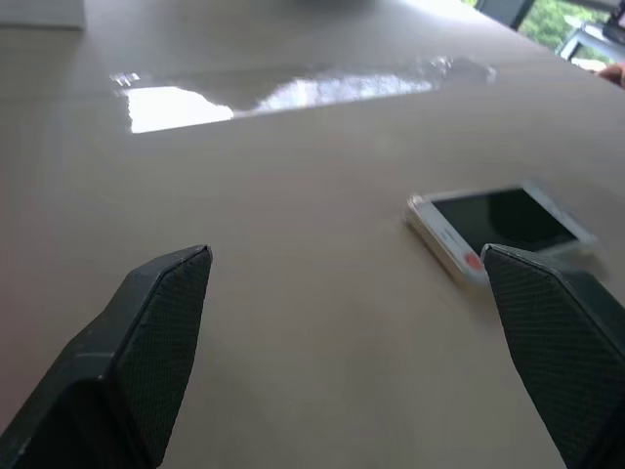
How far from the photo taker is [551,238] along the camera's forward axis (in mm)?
220

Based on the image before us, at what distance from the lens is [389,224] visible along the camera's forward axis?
0.206 metres

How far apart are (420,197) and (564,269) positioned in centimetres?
14.6

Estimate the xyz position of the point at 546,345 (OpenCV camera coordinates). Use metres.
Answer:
(0.045, 0.021, 0.074)

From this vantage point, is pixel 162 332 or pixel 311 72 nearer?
pixel 162 332

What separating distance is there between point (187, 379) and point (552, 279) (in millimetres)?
76

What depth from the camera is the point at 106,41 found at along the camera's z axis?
0.272 m

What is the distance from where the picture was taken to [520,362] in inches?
3.31

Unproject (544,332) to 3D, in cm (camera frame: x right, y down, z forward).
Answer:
(4.5, 1.9, 7.5)

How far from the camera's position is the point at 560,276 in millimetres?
72

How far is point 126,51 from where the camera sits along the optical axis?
0.268 m

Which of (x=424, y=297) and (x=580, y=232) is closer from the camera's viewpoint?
(x=424, y=297)

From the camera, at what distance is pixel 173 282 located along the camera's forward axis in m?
0.076

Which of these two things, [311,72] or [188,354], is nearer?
[188,354]

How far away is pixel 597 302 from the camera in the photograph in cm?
6.5

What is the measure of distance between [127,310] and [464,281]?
0.530ft

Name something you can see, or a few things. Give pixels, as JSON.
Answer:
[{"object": "white smartphone", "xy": [492, 227]}]

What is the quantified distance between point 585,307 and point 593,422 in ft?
0.060
